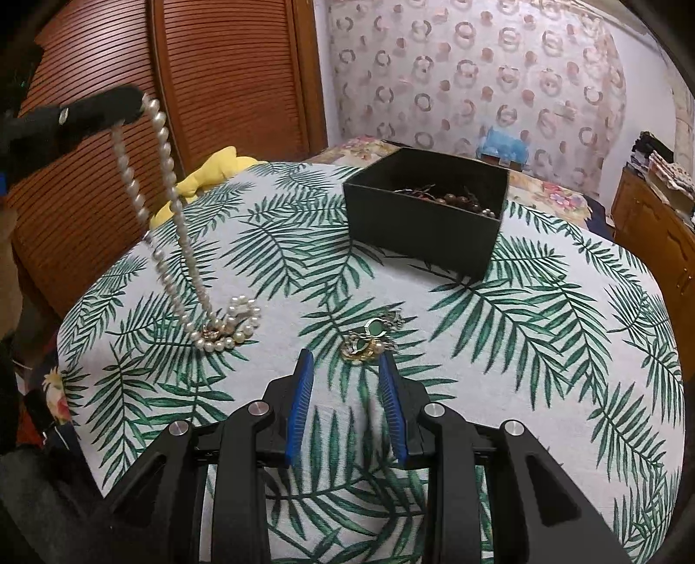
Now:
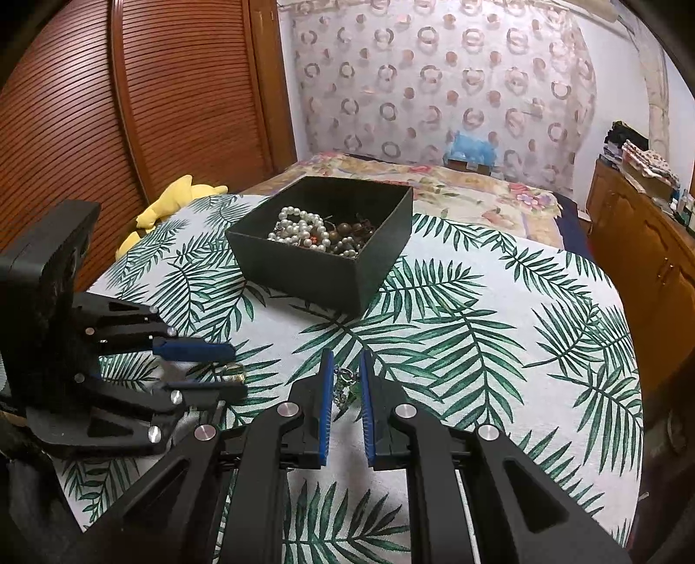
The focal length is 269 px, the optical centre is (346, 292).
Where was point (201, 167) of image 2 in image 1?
[239, 142]
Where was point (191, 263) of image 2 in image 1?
[272, 222]
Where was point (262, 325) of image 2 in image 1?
[385, 283]
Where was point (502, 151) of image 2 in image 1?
[534, 150]
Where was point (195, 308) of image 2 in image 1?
[294, 265]
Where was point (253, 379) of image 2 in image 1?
[392, 337]
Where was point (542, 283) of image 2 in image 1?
[606, 269]
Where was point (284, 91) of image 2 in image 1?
[318, 75]
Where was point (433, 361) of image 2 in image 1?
[548, 321]
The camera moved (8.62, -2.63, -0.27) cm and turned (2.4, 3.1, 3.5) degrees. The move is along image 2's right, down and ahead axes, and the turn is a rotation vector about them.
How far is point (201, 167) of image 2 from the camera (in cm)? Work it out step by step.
Same point in image 1: (239, 142)
Lens distortion: too large to triangulate
Depth ≈ 93.9 cm
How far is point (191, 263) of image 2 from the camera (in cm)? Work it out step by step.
Same point in image 1: (272, 222)
Lens distortion: too large to triangulate
Depth ≈ 28.7 cm
